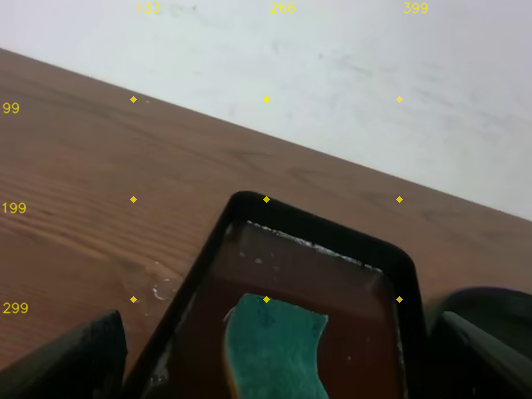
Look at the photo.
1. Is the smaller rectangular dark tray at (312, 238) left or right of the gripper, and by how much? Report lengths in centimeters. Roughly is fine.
Right by 3 cm
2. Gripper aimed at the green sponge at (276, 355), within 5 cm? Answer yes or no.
No
